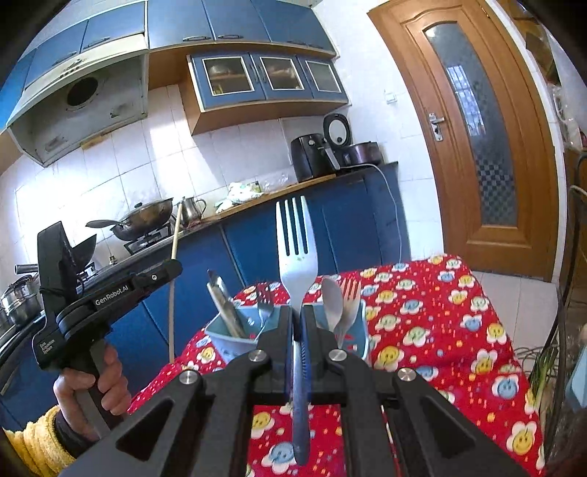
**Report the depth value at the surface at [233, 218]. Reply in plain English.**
The z-distance from the camera to the surface at [233, 218] is 32.0 inches.

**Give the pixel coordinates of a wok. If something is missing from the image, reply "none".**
[146, 218]

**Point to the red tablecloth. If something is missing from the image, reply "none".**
[440, 330]

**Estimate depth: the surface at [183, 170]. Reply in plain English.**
From where the picture was taken, the surface at [183, 170] is about 44.2 inches away.

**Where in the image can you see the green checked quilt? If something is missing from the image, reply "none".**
none

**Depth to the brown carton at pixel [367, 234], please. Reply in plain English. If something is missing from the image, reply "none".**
none

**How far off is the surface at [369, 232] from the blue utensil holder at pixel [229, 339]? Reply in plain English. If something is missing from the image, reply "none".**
The direct distance between the blue utensil holder at pixel [229, 339] and the surface at [369, 232] works out to 46.3 inches.

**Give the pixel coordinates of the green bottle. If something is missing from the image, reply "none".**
none

